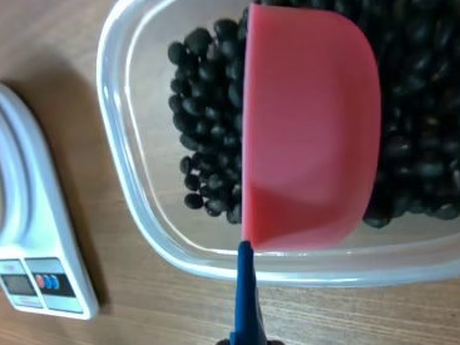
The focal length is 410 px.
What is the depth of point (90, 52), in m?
0.279
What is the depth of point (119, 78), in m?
0.170
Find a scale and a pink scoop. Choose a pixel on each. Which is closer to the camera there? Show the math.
Scale: at (33, 251), depth ~ 35.7 cm
Pink scoop: at (311, 107), depth ~ 11.4 cm
Compare the depths: 11.4 < 35.7
Closer: pink scoop
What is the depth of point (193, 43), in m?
0.168
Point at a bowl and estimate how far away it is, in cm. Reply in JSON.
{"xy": [425, 249], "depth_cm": 11.7}
